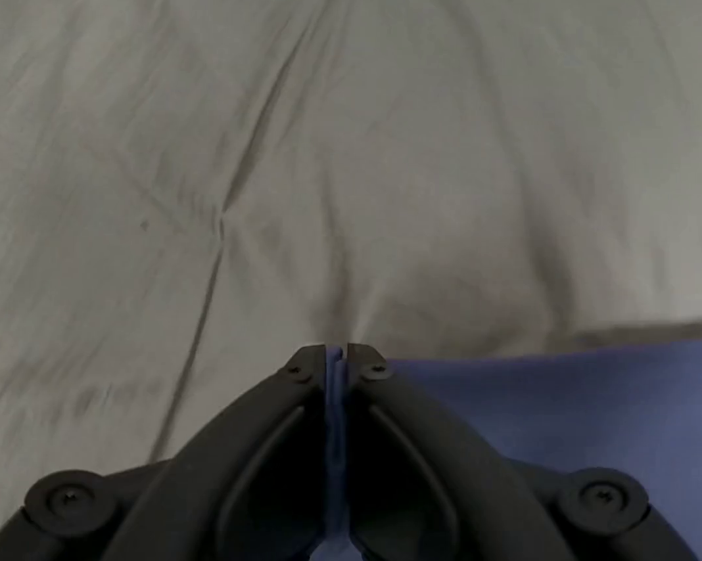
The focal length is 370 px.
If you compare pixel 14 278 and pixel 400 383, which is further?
pixel 14 278

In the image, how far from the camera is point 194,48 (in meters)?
0.163

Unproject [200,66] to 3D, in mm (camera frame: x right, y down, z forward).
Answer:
(-79, -109, 161)

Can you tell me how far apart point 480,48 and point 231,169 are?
0.157 m

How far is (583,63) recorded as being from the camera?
0.612ft

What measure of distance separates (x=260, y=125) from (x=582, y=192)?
16.2 centimetres

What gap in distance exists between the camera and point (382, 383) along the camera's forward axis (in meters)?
0.091

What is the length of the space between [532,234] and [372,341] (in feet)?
0.280

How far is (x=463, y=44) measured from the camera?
178 mm

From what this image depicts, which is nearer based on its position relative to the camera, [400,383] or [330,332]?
[400,383]

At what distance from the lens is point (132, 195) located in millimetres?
144

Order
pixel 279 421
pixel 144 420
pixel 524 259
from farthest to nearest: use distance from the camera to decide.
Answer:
pixel 524 259, pixel 144 420, pixel 279 421

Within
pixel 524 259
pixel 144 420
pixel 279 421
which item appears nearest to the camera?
pixel 279 421

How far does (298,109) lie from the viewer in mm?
159

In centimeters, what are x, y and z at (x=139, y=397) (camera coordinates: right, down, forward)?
(-8.0, 5.0, 12.8)

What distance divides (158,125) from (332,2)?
12.7 centimetres

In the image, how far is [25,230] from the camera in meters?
0.135

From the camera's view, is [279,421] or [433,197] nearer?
[279,421]

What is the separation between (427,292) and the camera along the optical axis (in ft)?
0.481

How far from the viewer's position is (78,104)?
0.151 metres

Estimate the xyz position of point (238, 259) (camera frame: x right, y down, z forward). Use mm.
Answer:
(-44, -7, 143)

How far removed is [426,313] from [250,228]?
0.078m

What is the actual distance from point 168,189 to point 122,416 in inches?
3.84
